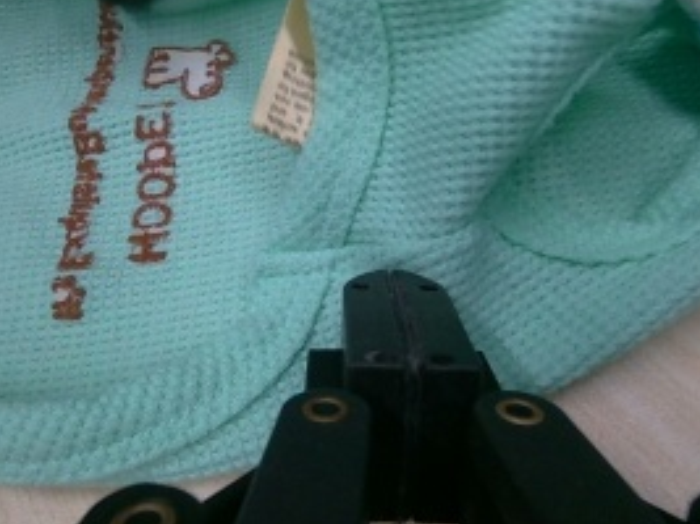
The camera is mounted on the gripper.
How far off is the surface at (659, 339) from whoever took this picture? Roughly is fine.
~4 inches
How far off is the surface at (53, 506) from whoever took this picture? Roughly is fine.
~4 inches
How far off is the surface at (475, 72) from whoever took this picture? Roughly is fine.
~4 inches
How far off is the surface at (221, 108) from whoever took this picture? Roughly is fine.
~6 inches
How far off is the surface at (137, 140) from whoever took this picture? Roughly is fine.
~6 inches
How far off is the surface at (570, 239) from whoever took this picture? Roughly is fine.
~5 inches
